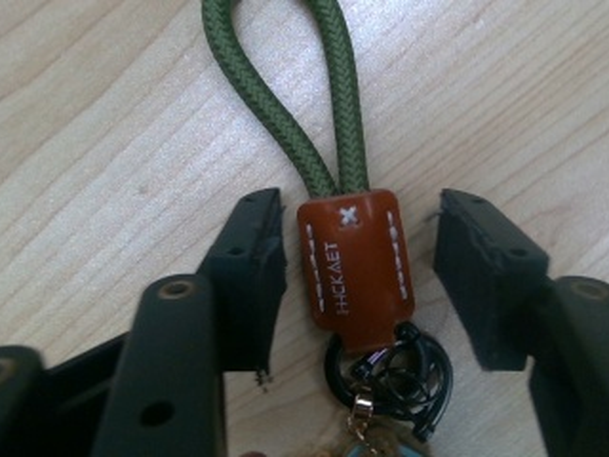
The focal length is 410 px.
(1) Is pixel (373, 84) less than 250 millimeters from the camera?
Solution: Yes
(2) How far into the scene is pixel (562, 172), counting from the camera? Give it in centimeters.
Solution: That's 10.6 centimeters.
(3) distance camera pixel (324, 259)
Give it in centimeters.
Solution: I'd estimate 10.0 centimeters.
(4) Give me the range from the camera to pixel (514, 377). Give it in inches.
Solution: It's about 4.4 inches away.
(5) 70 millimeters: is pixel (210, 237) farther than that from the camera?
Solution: Yes
